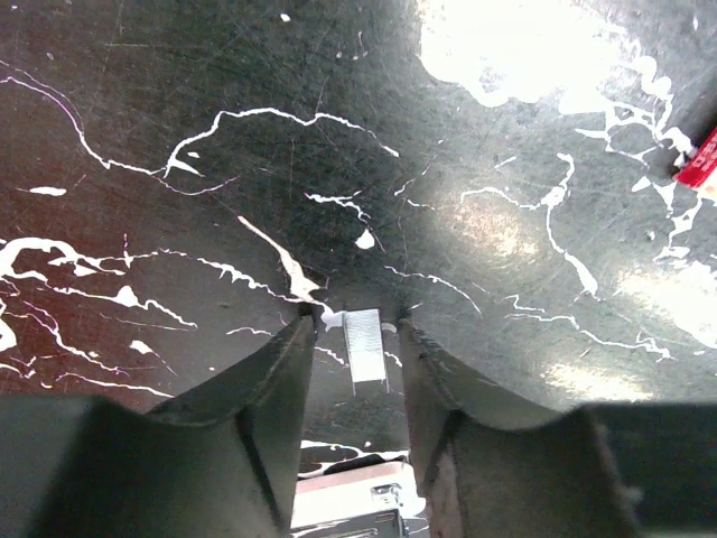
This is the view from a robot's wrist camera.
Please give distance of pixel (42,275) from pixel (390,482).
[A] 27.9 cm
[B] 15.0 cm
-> B
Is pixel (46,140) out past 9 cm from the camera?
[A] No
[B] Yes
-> B
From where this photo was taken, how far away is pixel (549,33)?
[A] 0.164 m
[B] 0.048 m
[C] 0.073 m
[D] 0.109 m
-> D
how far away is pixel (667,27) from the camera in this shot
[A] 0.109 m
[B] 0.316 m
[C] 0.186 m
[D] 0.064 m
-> A
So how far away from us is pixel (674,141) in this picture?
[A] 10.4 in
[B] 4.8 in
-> B
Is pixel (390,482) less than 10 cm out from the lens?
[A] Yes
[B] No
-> B
